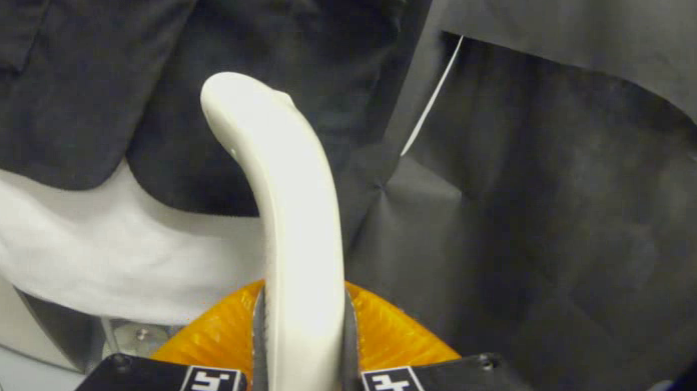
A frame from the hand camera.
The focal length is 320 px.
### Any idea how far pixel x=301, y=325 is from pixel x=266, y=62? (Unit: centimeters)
19.8 cm

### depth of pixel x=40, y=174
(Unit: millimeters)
160 mm

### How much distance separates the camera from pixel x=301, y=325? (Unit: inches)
4.0 in

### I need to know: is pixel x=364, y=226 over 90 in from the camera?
No

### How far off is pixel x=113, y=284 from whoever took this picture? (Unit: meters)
0.230 m

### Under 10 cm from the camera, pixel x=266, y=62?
No

